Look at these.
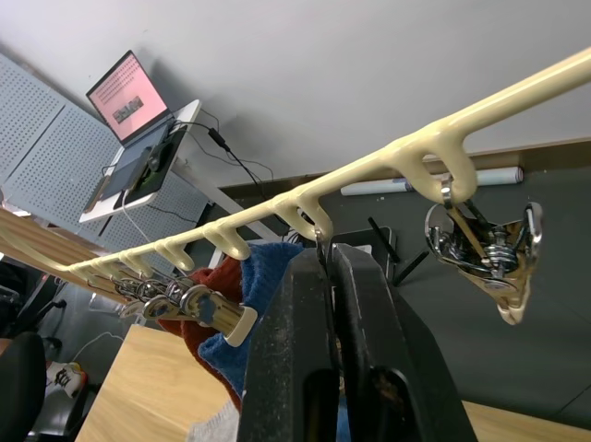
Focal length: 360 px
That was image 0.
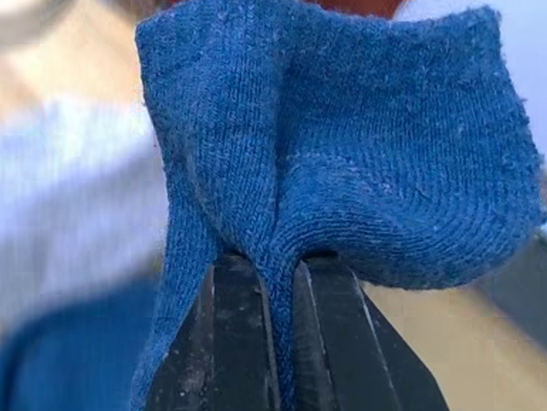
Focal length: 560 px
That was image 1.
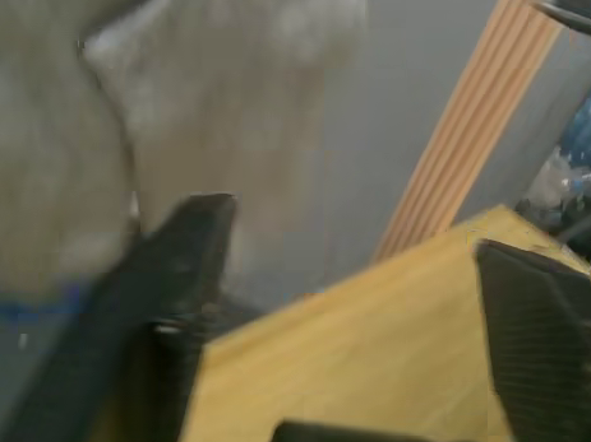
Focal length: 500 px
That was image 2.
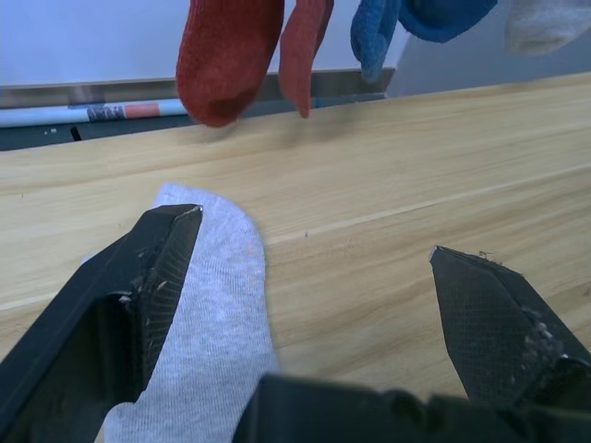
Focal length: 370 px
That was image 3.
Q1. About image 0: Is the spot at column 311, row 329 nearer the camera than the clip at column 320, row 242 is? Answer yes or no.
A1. Yes

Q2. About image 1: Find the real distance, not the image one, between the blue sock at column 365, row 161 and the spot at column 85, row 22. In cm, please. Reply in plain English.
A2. Straight-line distance, the blue sock at column 365, row 161 to the spot at column 85, row 22: 42.6 centimetres.

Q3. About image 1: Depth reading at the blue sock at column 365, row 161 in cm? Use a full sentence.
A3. The depth of the blue sock at column 365, row 161 is 11.2 centimetres.

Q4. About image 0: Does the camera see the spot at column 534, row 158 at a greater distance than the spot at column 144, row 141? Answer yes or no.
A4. No

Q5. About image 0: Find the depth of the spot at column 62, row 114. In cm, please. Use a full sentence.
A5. Seen from the camera, the spot at column 62, row 114 lies at a depth of 154.4 centimetres.

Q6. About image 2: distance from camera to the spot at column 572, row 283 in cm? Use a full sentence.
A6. The z-distance from the camera to the spot at column 572, row 283 is 7.8 centimetres.

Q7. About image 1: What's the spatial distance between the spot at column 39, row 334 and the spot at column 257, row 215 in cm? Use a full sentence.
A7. The spot at column 257, row 215 lies at a distance from the spot at column 39, row 334 of about 20.4 centimetres.

